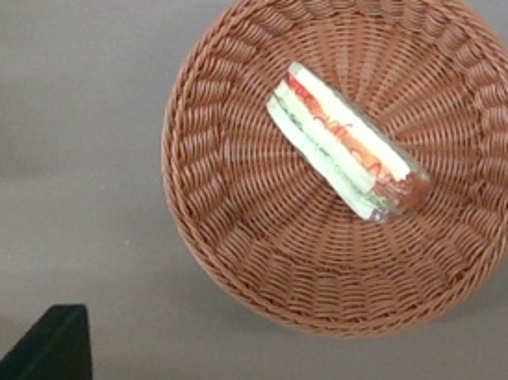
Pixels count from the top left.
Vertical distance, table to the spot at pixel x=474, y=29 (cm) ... 5.9
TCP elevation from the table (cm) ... 45.2
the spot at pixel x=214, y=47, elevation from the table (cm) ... 5.1
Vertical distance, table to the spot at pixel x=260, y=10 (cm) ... 4.7
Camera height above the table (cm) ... 61.2
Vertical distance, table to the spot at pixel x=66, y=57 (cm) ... 0.0
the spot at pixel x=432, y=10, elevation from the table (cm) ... 4.7
